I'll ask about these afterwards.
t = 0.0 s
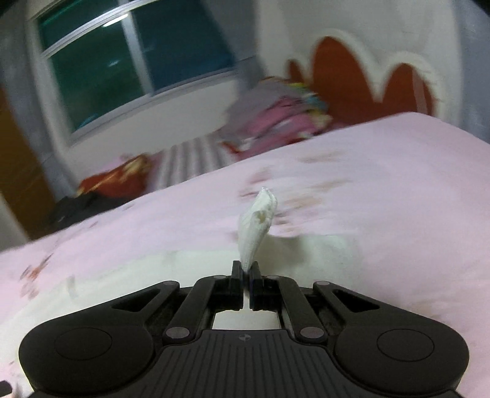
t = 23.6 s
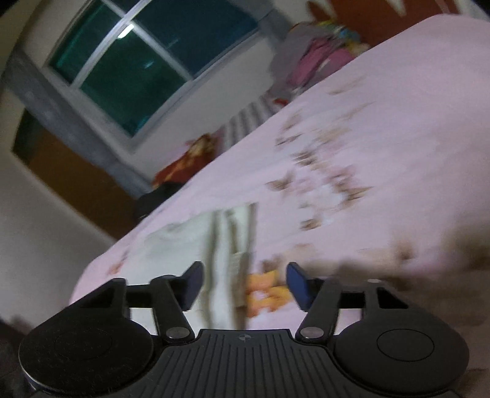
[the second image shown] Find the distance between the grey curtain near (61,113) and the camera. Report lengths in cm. 142.4
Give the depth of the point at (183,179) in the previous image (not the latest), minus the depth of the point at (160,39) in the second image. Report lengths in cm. -18.0
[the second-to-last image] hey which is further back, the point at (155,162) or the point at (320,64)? point at (155,162)
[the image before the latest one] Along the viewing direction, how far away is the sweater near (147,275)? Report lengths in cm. 31.3
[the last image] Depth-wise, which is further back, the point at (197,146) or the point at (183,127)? point at (183,127)
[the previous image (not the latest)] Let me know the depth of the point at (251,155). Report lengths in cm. 120.4
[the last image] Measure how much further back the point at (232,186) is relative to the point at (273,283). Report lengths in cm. 18.0
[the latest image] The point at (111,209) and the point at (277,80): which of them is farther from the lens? point at (111,209)
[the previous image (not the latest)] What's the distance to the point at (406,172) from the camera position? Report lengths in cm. 35.4
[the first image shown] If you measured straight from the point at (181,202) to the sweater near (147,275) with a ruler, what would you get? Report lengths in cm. 18.1
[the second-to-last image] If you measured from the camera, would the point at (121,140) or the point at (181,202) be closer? point at (181,202)
